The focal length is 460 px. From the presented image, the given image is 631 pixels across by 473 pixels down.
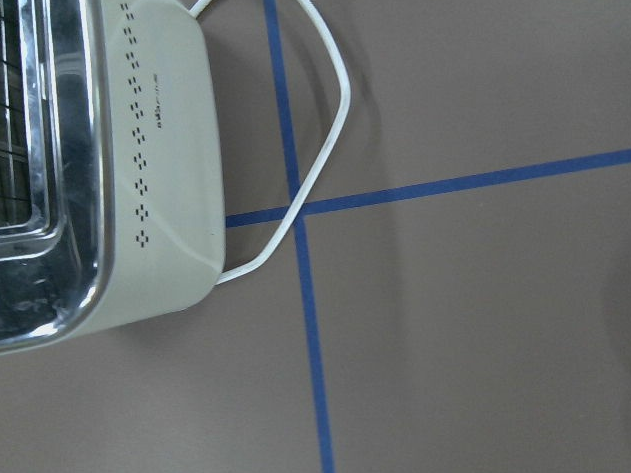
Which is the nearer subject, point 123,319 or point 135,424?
point 123,319

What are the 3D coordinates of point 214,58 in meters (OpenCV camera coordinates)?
(-0.084, -0.148, 0.386)

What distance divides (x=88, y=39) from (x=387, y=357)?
0.927ft

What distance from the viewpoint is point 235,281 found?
1.233ft

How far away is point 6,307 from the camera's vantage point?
204 mm

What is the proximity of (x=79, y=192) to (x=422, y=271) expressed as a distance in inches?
9.59

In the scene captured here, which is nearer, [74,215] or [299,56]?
[74,215]

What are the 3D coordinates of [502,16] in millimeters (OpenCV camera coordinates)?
(143, -168, 353)

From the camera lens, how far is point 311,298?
366mm

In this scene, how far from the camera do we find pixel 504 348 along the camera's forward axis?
1.128 feet

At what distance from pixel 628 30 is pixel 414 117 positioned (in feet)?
0.545

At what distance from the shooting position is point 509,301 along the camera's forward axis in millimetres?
345

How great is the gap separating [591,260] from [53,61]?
35.6 centimetres

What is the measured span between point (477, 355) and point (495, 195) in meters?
0.121

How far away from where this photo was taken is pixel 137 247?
0.230 m

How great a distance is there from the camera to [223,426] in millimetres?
373

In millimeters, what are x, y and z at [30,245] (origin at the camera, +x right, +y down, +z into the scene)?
(-126, 4, 205)

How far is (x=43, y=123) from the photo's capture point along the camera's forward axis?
207 mm

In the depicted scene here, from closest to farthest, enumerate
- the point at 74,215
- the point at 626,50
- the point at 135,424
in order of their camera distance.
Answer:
the point at 74,215, the point at 626,50, the point at 135,424

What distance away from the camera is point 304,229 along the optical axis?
1.211 ft

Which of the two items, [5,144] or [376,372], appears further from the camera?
[376,372]

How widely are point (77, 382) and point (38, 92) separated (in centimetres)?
27.4

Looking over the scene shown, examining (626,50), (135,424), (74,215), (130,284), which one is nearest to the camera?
(74,215)
